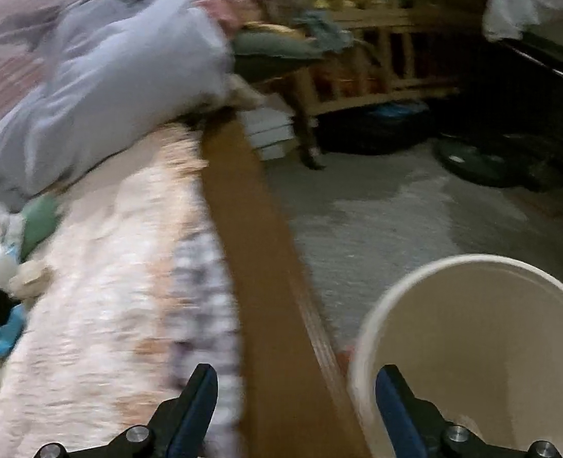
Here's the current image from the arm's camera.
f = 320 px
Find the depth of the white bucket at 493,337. 32.1 cm
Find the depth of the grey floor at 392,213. 88.3 cm
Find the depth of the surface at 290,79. 97.3 cm
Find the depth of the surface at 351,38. 82.8 cm
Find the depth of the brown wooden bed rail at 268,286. 21.1 cm
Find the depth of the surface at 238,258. 23.7 cm
